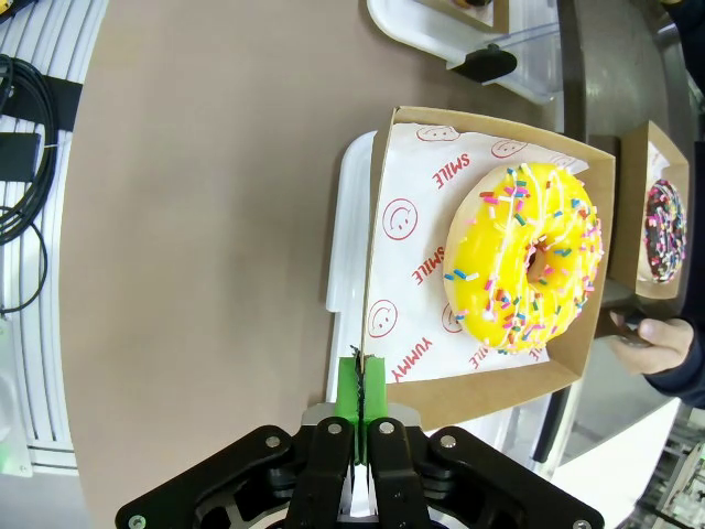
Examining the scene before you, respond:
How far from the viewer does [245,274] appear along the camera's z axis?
1.189ft

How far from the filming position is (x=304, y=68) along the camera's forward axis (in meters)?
0.353

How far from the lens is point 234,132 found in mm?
336

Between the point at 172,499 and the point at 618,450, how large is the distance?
4.131ft

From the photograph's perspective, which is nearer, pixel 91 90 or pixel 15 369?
pixel 91 90

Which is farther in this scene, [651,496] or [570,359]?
[651,496]

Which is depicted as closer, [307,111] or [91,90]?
[91,90]

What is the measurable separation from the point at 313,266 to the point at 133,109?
22.7 centimetres

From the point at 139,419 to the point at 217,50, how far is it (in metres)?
0.359

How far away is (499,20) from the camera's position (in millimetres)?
419

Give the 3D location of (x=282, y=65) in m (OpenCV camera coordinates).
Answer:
(-0.068, -0.199, 0.343)

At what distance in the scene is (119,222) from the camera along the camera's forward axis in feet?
0.995

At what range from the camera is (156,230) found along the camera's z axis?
1.049 ft

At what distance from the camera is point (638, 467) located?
3.538 ft

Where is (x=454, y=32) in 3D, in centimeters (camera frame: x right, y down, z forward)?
(12.0, -28.7, 40.5)

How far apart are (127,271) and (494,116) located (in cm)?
45.8

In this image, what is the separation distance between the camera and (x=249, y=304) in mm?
369
